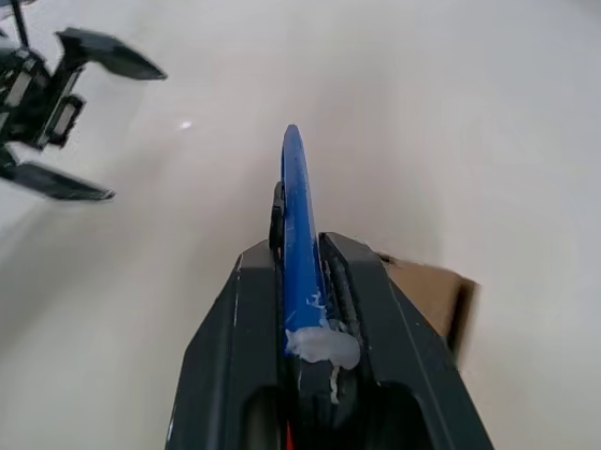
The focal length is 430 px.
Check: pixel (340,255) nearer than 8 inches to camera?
Yep.
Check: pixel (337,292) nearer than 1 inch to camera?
Nope.
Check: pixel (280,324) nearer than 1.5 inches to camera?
Nope.
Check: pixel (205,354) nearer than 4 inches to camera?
Yep.
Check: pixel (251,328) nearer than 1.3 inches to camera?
Nope.
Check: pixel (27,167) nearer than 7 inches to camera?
Nope.
